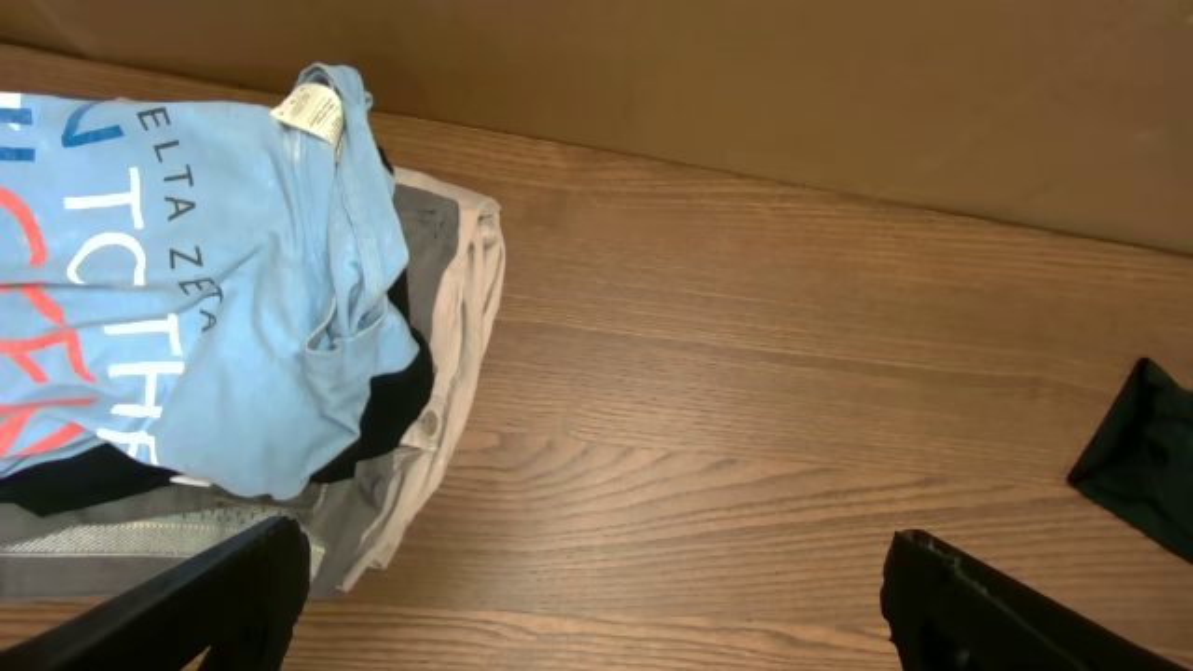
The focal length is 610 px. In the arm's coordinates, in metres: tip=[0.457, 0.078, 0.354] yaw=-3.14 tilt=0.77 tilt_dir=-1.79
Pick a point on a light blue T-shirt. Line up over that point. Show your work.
Light blue T-shirt: pixel (205, 328)
Where the gripper would land: (491, 523)
Error right in the image ~ -0.154 m
Error up in the image ~ 0.093 m
Image right, in the arm's axes = (cos(yaw), sin(yaw)) = (cos(-3.14), sin(-3.14)) = (-1.000, -0.002)
Image up, in the arm's axes = (-sin(yaw), cos(yaw)) = (0.002, -1.000)
Move = error right * image right + error up * image up = -0.154 * (-1.000, -0.002) + 0.093 * (0.002, -1.000) = (0.154, -0.093) m
New position = tip + move = (0.457, 0.078) + (0.154, -0.093) = (0.611, -0.015) m
Length of the move = sqrt(0.154**2 + (-0.093)**2) = 0.180 m
Lined up before the move (within 0.02 m)? 0.180 >= 0.02, so no
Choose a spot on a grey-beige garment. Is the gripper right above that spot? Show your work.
Grey-beige garment: pixel (122, 539)
Where the gripper would land: (491, 523)
Error right in the image ~ -0.215 m
Error up in the image ~ -0.012 m
Image right, in the arm's axes = (cos(yaw), sin(yaw)) = (cos(-3.14), sin(-3.14)) = (-1.000, -0.002)
Image up, in the arm's axes = (-sin(yaw), cos(yaw)) = (0.002, -1.000)
Move = error right * image right + error up * image up = -0.215 * (-1.000, -0.002) + (-0.012) * (0.002, -1.000) = (0.215, 0.012) m
New position = tip + move = (0.457, 0.078) + (0.215, 0.012) = (0.672, 0.090) m
Length of the move = sqrt(0.215**2 + 0.012**2) = 0.215 m
Lined up (within 0.02 m)? 0.215 >= 0.02, so no
